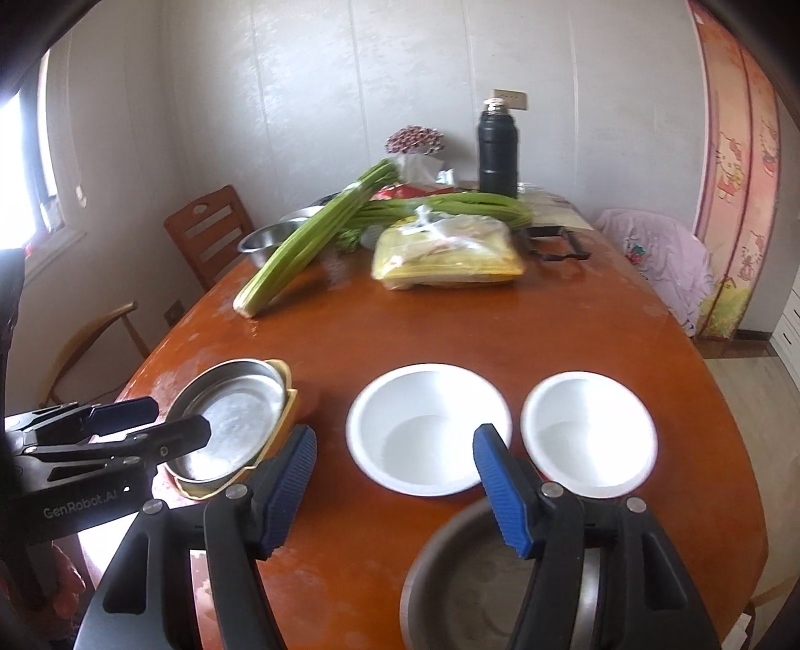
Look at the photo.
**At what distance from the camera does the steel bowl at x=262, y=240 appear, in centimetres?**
The depth is 56.8 cm.

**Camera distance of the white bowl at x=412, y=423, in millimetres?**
Approximately 255 mm.

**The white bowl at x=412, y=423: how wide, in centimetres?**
I'd say 11.1 cm.

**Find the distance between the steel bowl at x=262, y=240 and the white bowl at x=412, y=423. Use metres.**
Around 0.517 m, point to point.

